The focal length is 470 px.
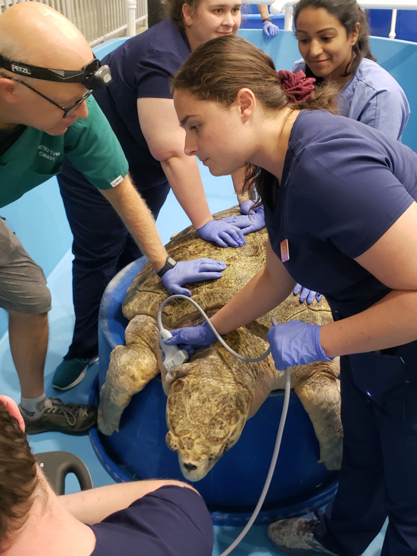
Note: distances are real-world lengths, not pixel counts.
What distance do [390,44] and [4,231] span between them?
4037 millimetres

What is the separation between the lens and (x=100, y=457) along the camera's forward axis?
5.64 feet

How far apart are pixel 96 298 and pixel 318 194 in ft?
4.70

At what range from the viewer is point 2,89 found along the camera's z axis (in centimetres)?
115

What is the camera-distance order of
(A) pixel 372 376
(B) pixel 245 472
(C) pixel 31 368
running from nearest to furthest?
(A) pixel 372 376 < (B) pixel 245 472 < (C) pixel 31 368

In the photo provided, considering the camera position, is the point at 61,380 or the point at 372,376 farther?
the point at 61,380

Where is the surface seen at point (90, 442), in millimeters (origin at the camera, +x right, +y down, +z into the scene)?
(-452, 632, 1795)

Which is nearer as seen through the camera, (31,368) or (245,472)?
(245,472)

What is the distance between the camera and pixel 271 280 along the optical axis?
4.03 feet

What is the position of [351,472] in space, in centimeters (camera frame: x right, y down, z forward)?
(39, 53, 127)

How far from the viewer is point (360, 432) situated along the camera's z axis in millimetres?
1209

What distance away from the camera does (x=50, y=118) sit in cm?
121

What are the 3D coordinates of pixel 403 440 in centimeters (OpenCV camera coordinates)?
(44, 36, 104)

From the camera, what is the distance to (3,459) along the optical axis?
51 centimetres

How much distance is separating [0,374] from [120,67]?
1.38 metres

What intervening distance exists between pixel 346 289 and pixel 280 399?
0.51 metres

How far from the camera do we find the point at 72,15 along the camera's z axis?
12.9ft

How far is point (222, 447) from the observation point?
4.25 ft

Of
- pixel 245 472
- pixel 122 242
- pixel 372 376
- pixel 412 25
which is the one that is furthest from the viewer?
pixel 412 25

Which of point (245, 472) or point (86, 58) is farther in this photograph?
point (245, 472)

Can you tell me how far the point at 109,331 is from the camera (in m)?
1.69

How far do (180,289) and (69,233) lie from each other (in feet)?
5.30

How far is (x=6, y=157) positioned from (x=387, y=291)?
1.06m
